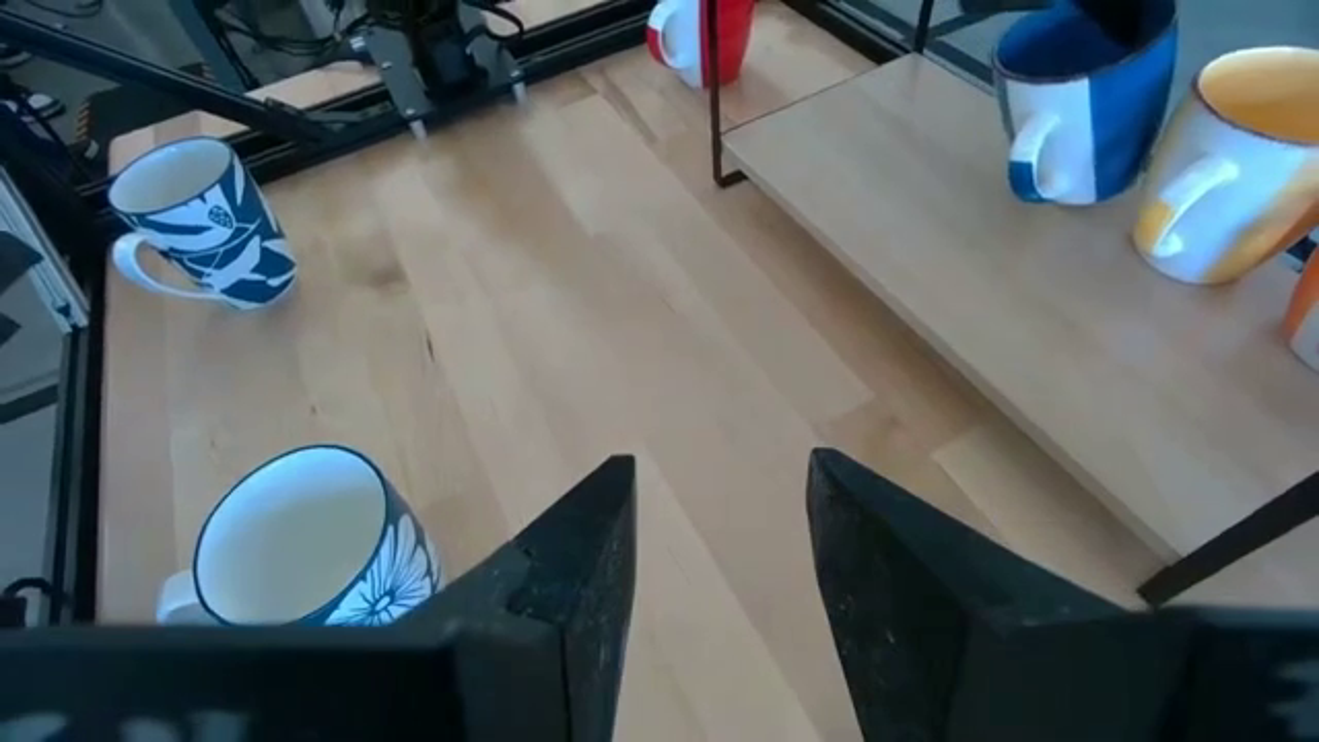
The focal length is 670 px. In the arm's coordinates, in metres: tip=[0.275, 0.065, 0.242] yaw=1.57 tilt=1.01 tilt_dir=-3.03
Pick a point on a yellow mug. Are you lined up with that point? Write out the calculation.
Yellow mug: pixel (1229, 205)
Where the gripper would land if lowered straight down: (770, 735)
Offset right in the picture ≈ 0.252 m
Offset up in the picture ≈ 0.216 m
Picture right, in the arm's axes = (cos(yaw), sin(yaw)) = (cos(1.57), sin(1.57)) = (0.001, 1.000)
Picture up, in the arm's axes = (-sin(yaw), cos(yaw)) = (-1.000, 0.001)
Move = offset right × picture right + offset up × picture up = 0.252 × (0.001, 1.000) + 0.216 × (-1.000, 0.001) = (-0.216, 0.252) m
New position = tip + move = (0.275, 0.065) + (-0.216, 0.252) = (0.059, 0.317) m
Distance to move = √((-0.216)² + 0.252²) = 0.332 m
Lined up (within 0.02 m)? 0.332 ≥ 0.02, so no
